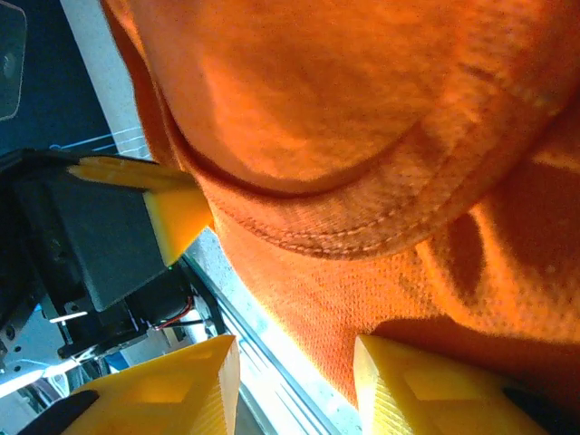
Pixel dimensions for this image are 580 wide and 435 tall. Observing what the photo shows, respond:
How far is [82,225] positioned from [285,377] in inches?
7.62

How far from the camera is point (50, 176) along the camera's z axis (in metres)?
0.136

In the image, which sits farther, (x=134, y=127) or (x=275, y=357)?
(x=134, y=127)

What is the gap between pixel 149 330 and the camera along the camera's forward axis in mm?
419

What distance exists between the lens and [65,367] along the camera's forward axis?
0.369m

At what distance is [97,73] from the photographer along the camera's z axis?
1.502 feet

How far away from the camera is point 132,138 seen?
42.0cm

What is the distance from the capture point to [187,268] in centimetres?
43.3

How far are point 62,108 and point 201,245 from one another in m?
0.449

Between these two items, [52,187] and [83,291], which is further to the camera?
[83,291]

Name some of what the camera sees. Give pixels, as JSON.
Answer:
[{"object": "curved stitched band", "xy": [362, 231]}]

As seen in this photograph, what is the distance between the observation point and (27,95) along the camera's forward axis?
55.6cm

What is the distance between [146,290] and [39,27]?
1.470 ft

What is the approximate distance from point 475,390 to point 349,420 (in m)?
0.152

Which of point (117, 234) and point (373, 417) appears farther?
point (117, 234)

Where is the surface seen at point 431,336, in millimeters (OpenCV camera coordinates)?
(32, 27, 81)

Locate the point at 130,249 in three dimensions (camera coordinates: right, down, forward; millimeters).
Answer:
(-66, 12, 145)

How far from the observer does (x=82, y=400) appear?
0.060 m
